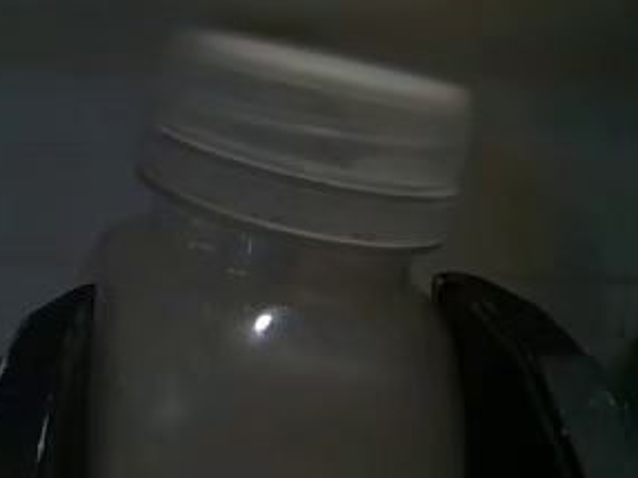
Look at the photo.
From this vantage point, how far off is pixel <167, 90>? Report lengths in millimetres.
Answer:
That's 91 millimetres.
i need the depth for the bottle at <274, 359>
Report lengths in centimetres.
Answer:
Close to 9.1 centimetres.
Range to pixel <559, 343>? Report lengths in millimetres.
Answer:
It's 89 millimetres away.
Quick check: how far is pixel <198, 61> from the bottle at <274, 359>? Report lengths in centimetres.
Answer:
About 3.1 centimetres apart.
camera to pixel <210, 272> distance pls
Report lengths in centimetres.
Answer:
Somewhere near 9.1 centimetres.
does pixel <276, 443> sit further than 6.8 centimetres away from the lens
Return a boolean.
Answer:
true
